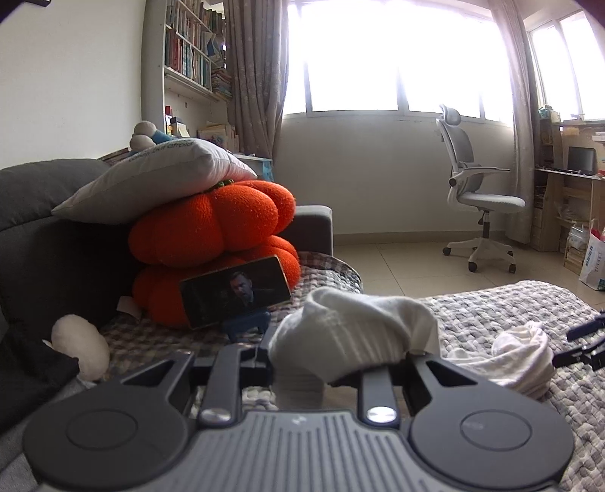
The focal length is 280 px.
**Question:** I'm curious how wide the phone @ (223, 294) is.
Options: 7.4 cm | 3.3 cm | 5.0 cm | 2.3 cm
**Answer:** 7.4 cm

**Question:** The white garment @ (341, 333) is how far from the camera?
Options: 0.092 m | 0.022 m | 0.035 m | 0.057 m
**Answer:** 0.092 m

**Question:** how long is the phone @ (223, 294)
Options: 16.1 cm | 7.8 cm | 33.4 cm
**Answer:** 16.1 cm

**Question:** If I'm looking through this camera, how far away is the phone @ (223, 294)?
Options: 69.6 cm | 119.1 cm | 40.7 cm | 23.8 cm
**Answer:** 40.7 cm

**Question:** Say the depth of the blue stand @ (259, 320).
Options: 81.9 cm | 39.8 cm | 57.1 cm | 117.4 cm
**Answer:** 39.8 cm

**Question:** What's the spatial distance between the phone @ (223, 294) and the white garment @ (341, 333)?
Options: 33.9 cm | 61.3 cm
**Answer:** 33.9 cm

